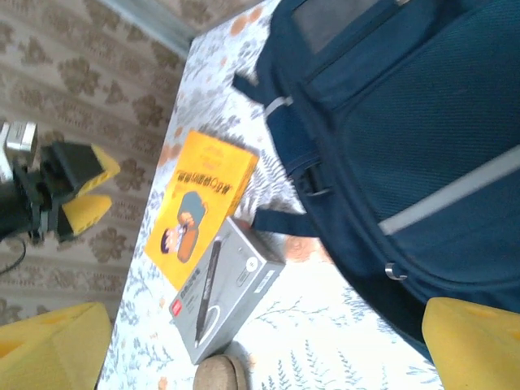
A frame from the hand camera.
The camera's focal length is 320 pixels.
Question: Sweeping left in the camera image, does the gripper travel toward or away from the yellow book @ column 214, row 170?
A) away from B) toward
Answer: B

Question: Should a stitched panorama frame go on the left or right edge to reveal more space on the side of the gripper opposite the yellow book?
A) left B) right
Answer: B

